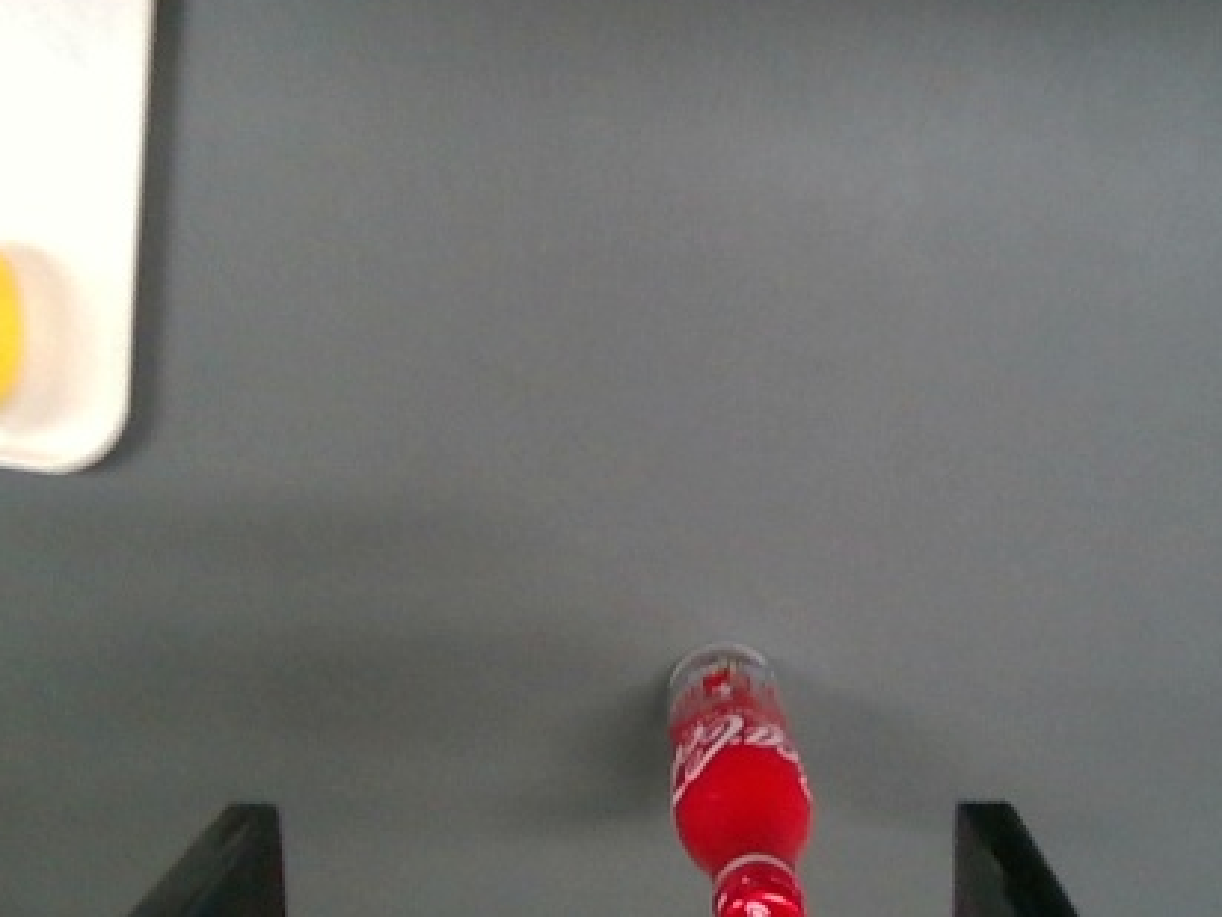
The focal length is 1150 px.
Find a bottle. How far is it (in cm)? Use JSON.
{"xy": [740, 793], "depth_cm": 39.1}
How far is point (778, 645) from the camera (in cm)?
52.1
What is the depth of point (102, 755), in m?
0.51
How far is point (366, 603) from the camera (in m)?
0.51
